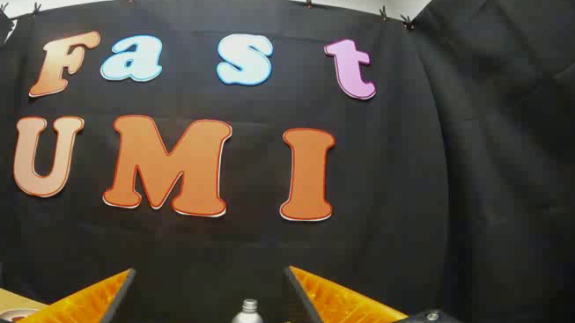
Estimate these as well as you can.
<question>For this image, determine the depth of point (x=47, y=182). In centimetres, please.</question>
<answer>Approx. 68.8cm</answer>
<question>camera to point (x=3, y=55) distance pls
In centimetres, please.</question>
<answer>Approx. 75.5cm</answer>
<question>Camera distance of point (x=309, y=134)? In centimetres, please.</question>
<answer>Approx. 89.4cm</answer>
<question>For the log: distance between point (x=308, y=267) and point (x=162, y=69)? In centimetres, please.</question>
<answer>Approx. 85.7cm</answer>
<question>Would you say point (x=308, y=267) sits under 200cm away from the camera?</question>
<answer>Yes</answer>
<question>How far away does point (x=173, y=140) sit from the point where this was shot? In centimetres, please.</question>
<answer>Approx. 79.6cm</answer>
